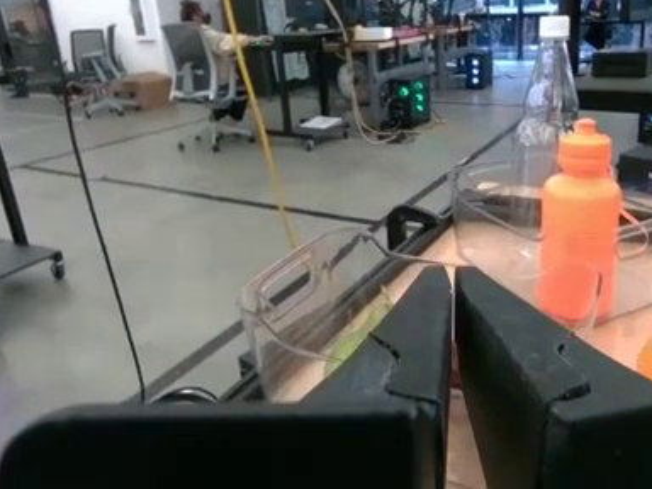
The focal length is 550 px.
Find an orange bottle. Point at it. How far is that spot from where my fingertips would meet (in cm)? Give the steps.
Where the fingertips would meet: at (449, 285), depth ≈ 11.0 cm
Orange bottle: at (581, 219), depth ≈ 50.0 cm
Ahead = object depth - fingertip depth = 50.0 - 11.0 = 39.0 cm
Right of the fingertips ≈ 15.6 cm
Down from the fingertips ≈ 0.9 cm
Straight-line distance = sqrt(ahead^2 + right^2 + down^2) = sqrt(39.0^2 + 15.6^2 + 0.9^2) = 42.0 cm
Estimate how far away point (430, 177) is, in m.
3.659
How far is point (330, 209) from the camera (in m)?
3.166
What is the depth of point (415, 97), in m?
4.983
